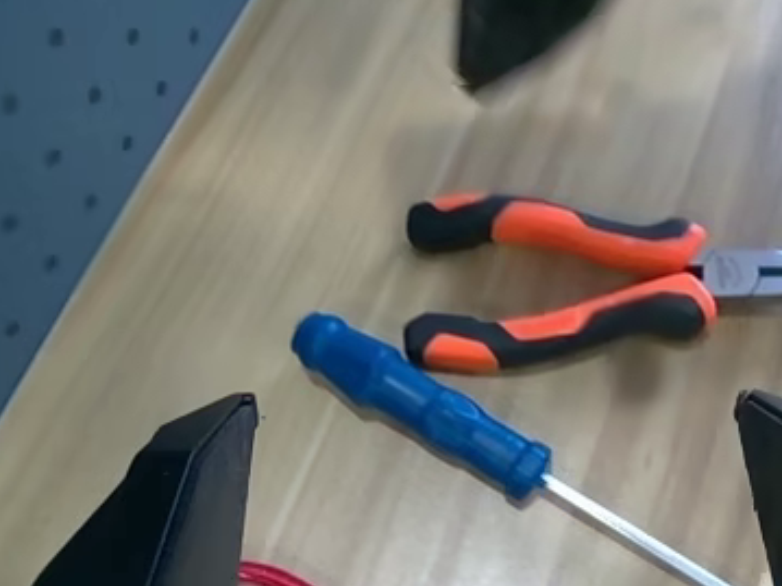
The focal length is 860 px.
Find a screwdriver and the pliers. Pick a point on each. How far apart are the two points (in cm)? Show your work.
Screwdriver: pixel (360, 367), depth ≈ 26.7 cm
Pliers: pixel (671, 306), depth ≈ 27.0 cm
Gap in the image plane ≈ 9.9 cm
Depth gap = 27.0 − 26.7 = 0.3 cm
Total distance = √(gap in the image plane² + depth gap²) = √(9.9² + 0.3²) = 9.9 cm
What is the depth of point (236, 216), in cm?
30.3
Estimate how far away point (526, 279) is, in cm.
29.2
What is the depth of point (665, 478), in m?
0.267
